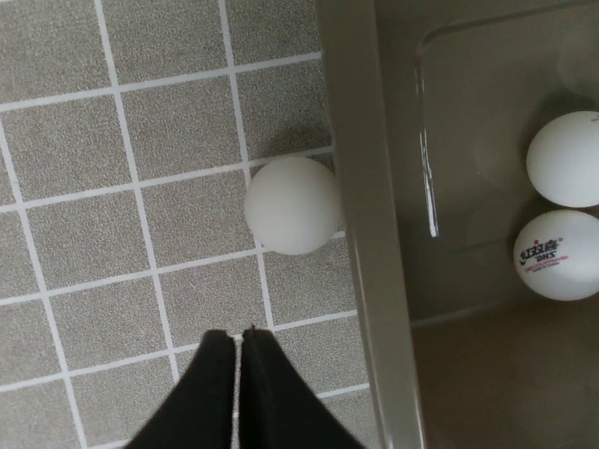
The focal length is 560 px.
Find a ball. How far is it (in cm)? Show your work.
Position in the image: (292, 200)
Endpoints: (292, 157), (292, 254)
Span in the image = 254 - 157 = 97 px
Physical span ≈ 4.0 cm
Distance from the camera = focal length · physical span / span in the image = 560 · 4.0 / 97 = 23.1 cm
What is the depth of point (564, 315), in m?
0.27
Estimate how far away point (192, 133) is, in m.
0.23
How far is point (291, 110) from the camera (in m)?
0.24
